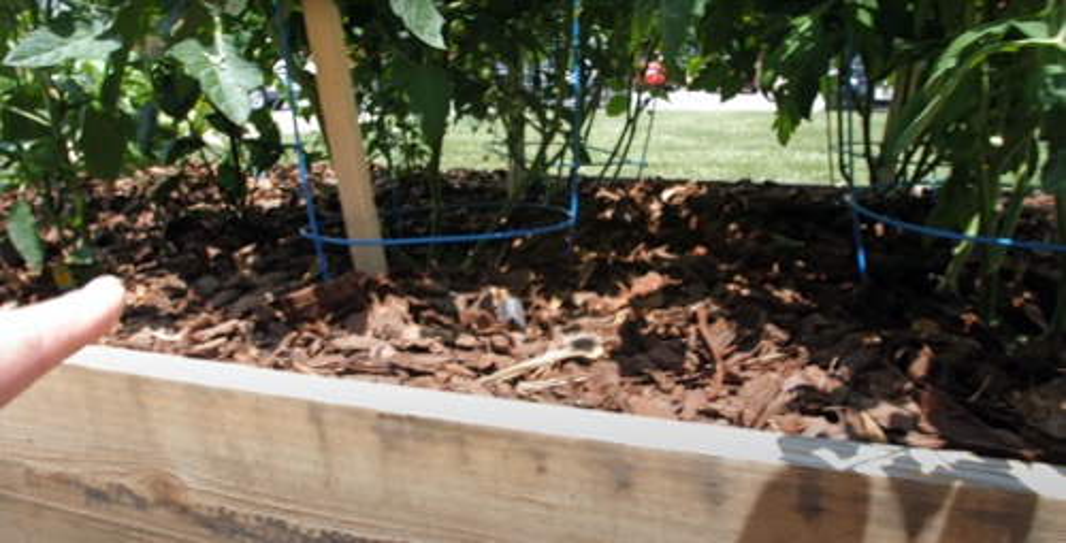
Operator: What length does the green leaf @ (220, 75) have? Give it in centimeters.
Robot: 8.9
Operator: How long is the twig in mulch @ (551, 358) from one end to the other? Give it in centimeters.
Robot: 12.4
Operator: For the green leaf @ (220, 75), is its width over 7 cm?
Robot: no
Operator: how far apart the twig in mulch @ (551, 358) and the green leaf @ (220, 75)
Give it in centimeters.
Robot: 40.7
